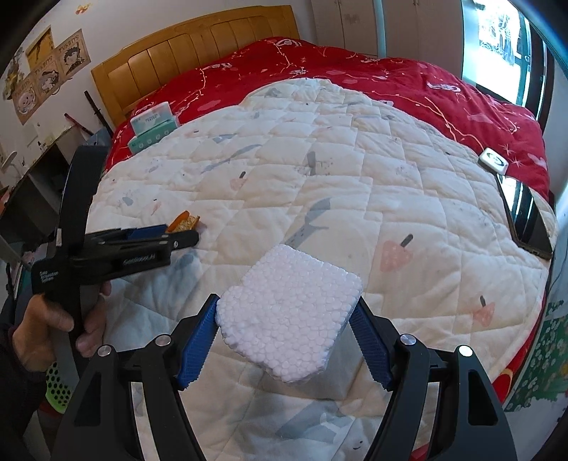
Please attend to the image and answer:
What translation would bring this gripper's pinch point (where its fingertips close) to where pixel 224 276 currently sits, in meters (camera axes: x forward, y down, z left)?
(0.055, -0.006, 0.052)

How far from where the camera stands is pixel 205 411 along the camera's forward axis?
4.46 inches

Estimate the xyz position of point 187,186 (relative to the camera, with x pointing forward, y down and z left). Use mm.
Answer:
(300, -83, 144)

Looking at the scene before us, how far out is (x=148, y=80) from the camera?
1065mm

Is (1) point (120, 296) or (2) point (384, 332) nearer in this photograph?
(2) point (384, 332)

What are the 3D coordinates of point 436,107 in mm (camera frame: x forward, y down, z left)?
(393, -360, -410)

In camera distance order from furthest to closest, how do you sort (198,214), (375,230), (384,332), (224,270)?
1. (198,214)
2. (224,270)
3. (375,230)
4. (384,332)

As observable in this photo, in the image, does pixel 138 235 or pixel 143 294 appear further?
pixel 138 235

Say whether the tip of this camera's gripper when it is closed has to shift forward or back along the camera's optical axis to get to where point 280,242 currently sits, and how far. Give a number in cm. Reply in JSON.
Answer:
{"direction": "forward", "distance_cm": 6.0}

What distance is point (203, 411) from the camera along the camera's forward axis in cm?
11.3

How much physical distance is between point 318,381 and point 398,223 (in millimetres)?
137

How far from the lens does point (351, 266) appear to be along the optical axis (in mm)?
152

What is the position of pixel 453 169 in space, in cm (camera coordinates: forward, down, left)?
(23.2, -10.4, -24.4)

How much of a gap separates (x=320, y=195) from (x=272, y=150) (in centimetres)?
13.4

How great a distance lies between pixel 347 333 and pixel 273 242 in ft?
0.327

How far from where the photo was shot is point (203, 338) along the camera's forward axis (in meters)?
0.087

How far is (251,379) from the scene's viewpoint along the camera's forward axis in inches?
5.12

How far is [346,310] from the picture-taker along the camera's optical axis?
0.309 ft

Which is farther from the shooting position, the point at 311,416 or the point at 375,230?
the point at 375,230

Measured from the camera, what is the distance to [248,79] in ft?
2.835

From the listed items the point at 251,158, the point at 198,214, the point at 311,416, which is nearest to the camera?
the point at 311,416

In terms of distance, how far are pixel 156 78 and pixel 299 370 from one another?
1896 millimetres

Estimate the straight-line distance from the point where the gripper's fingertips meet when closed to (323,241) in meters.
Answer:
0.064

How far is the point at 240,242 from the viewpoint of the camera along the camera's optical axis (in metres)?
0.207

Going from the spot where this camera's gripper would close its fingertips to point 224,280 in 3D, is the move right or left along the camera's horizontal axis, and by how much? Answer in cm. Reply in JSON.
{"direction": "left", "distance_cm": 5.2}

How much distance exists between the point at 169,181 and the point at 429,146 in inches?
17.17

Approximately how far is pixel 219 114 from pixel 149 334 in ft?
1.722
